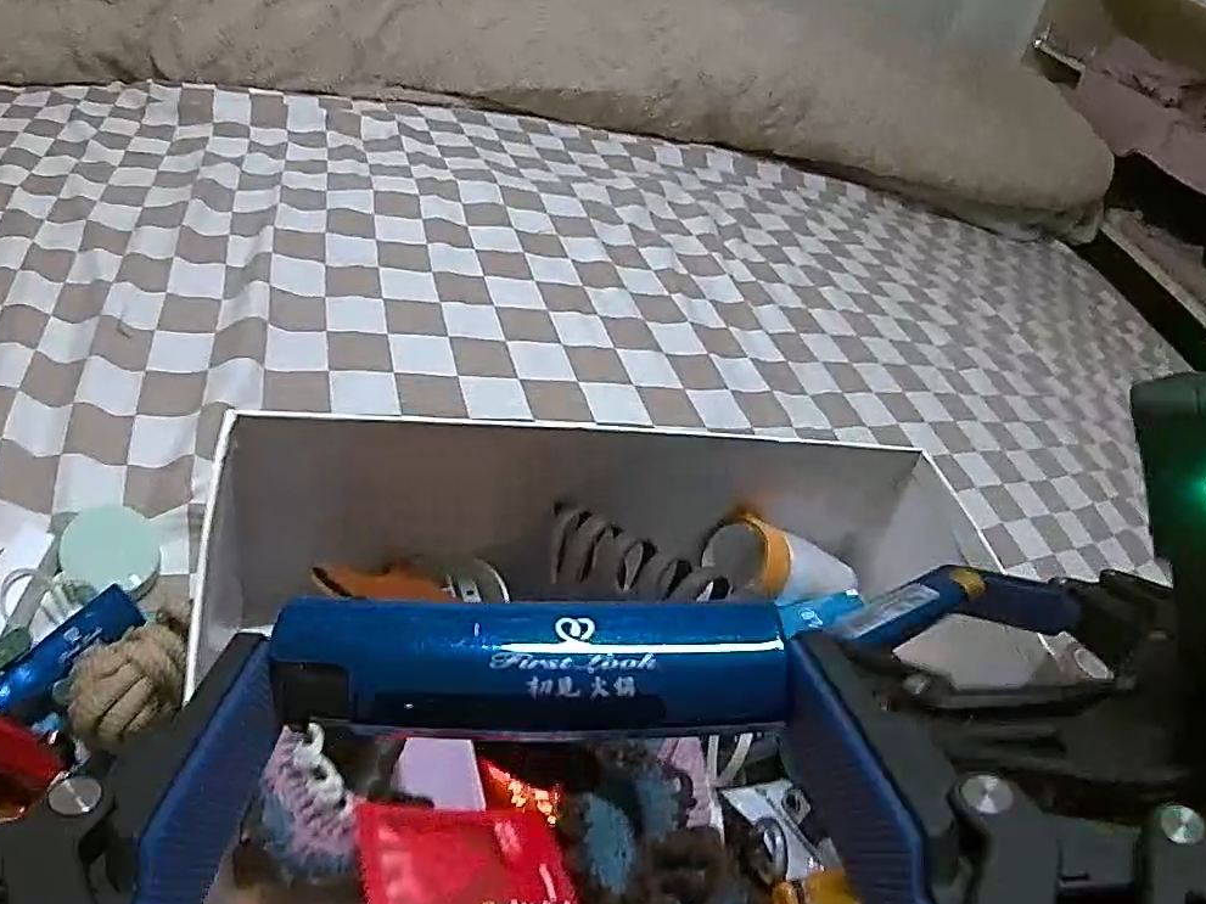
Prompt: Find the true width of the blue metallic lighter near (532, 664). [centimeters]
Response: 1.9 cm

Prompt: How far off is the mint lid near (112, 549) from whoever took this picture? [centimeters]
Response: 30.2 cm

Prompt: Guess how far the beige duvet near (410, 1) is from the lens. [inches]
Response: 30.0 in

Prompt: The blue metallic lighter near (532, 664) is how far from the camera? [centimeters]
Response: 10.1 cm

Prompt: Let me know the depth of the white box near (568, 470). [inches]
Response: 11.2 in

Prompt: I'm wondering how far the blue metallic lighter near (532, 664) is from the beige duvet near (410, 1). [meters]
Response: 0.872 m

